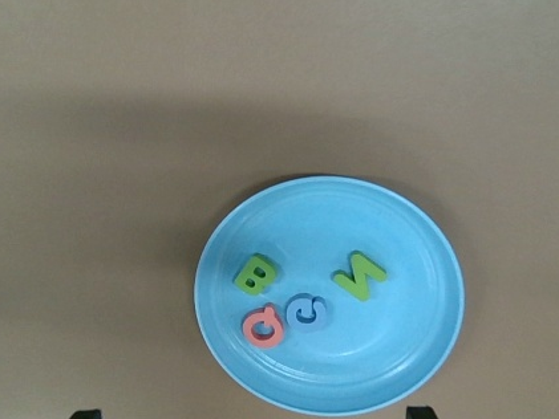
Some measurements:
Quick one: depth of the spot at (182, 127)? 37 cm
Report the point-to-point distance between the spot at (262, 62) and the spot at (263, 341). 21 cm
I want to know how far the spot at (262, 62) is from the camera. 35 cm
how far between the spot at (307, 216) and the spot at (466, 110) 13 cm
